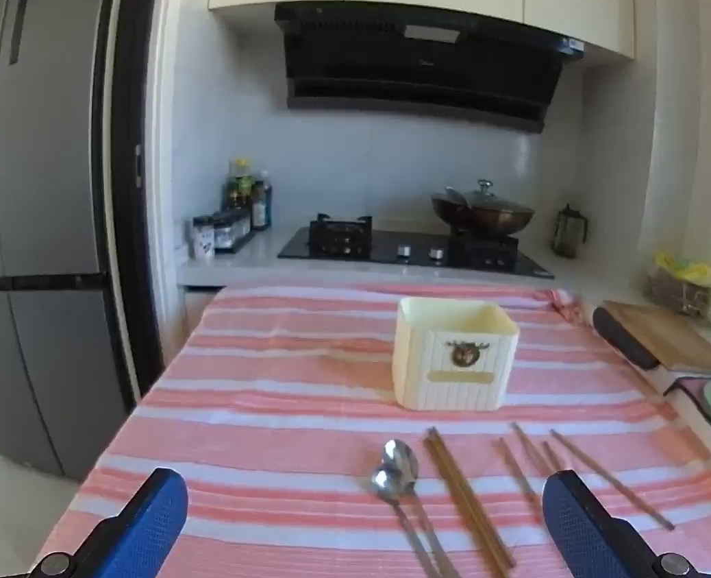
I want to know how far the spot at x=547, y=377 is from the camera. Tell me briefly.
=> Around 67.7 cm.
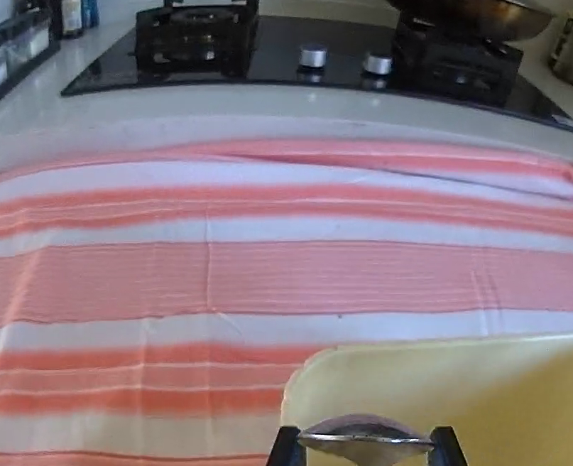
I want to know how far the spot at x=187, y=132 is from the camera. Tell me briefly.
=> Around 45.4 cm.
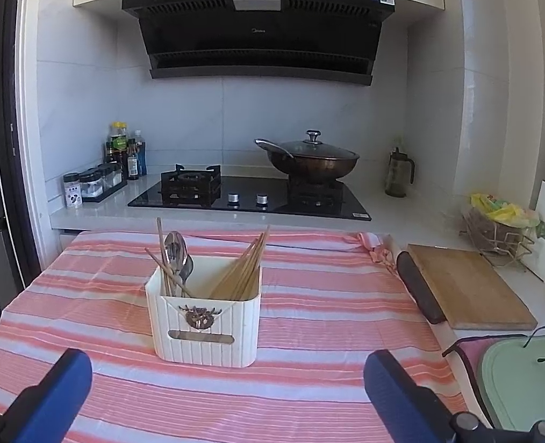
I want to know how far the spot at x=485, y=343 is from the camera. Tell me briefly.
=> Around 43.5 cm.
